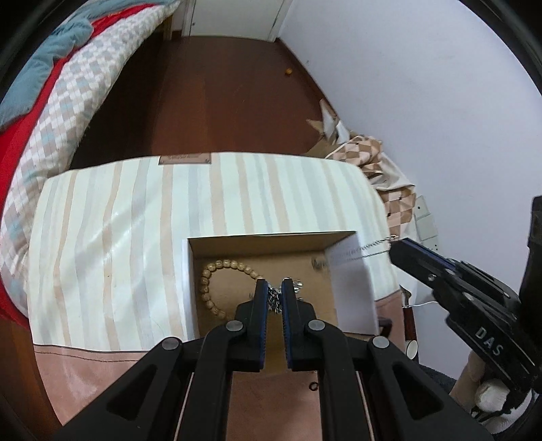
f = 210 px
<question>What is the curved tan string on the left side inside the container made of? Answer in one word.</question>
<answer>Beads</answer>
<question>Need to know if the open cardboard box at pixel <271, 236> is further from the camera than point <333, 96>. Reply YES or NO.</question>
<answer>NO</answer>
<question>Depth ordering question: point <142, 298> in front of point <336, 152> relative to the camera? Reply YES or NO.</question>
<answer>YES</answer>
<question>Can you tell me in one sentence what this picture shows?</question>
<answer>A black robot gripper reaches over an open box holding a beaded strand on a striped tabletop, while another black robot arm comes in from the right and part of a bed shows at the upper left.</answer>
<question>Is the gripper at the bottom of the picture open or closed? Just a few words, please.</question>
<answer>Nearly closed</answer>
